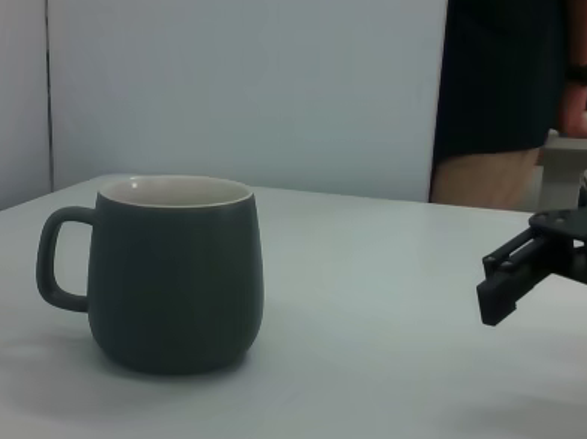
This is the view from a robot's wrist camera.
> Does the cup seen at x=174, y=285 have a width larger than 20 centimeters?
no
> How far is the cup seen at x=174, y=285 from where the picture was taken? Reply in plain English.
44.3 centimeters.
